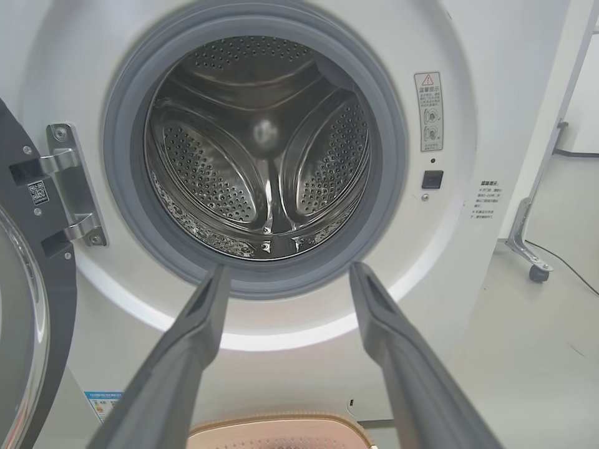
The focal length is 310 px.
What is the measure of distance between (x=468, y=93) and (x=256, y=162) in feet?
1.38

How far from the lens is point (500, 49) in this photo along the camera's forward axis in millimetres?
273

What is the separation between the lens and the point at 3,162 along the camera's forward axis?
0.721 feet

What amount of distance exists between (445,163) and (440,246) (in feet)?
0.32

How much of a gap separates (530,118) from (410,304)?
244 mm

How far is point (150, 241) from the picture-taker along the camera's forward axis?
0.35 m

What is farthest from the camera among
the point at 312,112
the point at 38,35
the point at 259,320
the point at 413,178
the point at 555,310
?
the point at 555,310

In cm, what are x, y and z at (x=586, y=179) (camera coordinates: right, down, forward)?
(186.1, -28.9, 199.0)

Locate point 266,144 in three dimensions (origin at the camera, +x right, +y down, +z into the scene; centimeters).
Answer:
(-6.6, -15.7, 60.7)

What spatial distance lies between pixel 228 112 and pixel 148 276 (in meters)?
0.34

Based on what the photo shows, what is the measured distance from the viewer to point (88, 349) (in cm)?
38.4

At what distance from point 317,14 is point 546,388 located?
2.627 feet

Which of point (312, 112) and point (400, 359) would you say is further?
point (312, 112)

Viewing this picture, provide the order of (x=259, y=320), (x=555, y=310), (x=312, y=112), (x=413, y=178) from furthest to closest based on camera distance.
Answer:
(x=555, y=310) > (x=312, y=112) > (x=259, y=320) > (x=413, y=178)

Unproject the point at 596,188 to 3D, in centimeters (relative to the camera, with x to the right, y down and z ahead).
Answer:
(179.7, -22.1, 185.0)

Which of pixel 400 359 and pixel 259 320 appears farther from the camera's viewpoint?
pixel 259 320

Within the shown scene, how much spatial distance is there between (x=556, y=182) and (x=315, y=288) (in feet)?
7.33

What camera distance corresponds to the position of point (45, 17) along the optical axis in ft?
0.76

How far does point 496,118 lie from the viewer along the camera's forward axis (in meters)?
0.30

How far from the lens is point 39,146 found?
277mm

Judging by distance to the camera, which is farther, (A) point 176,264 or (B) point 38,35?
(A) point 176,264

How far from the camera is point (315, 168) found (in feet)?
2.14

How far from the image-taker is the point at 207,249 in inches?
16.64
